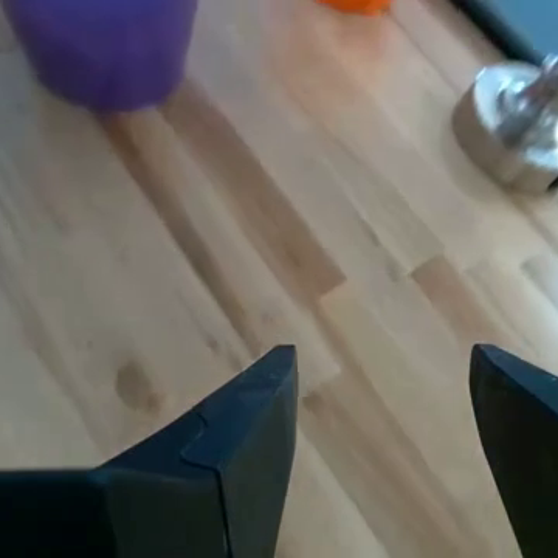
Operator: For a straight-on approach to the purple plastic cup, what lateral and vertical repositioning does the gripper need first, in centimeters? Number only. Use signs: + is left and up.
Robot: 15.8, 8.3
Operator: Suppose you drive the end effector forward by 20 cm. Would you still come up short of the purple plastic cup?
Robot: yes
